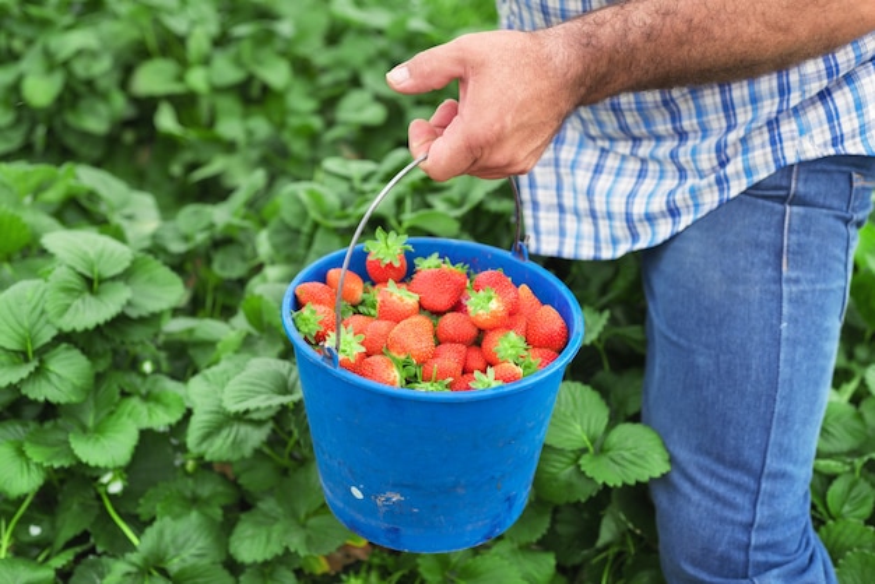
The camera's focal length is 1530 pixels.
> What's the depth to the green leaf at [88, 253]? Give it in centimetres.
154.5 centimetres
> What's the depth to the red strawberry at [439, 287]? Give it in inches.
50.3 inches
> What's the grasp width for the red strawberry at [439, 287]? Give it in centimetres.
4.7 centimetres
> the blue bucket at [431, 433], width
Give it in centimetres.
25.8 centimetres
